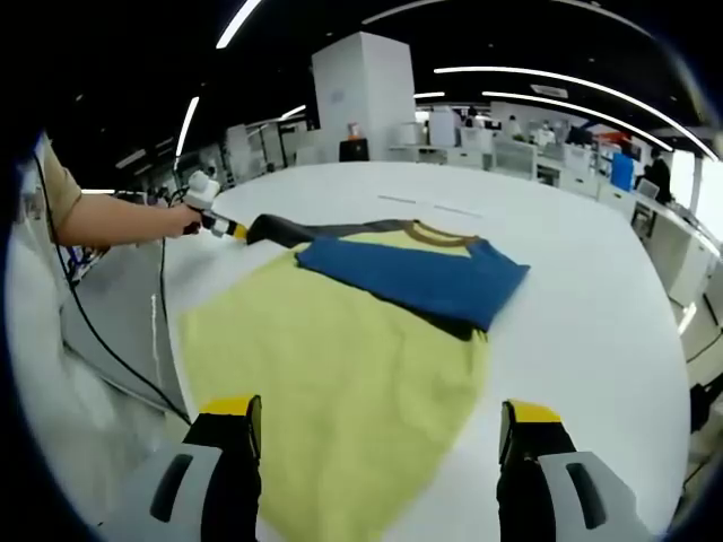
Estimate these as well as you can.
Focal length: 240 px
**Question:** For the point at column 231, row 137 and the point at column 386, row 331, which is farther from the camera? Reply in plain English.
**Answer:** The point at column 231, row 137, I'd say.

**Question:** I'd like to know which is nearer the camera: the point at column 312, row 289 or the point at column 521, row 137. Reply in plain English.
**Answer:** Should be the point at column 312, row 289.

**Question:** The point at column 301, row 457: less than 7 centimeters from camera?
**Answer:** no

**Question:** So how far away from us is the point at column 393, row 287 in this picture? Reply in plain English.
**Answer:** Its depth is about 27 centimeters.

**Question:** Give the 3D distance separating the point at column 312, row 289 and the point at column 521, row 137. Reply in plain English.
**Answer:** Around 578 centimeters, point to point.

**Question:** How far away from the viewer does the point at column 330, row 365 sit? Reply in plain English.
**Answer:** Looks like 19 centimeters.

